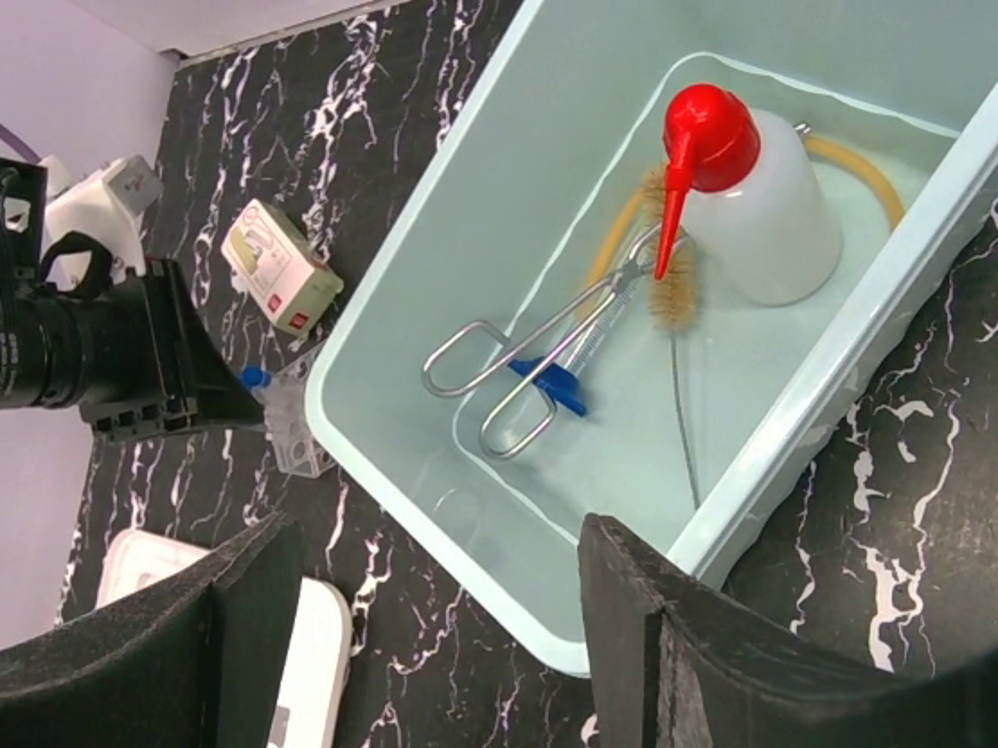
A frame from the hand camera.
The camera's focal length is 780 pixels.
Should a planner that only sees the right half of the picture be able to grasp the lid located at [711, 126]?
yes
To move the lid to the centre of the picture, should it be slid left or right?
left
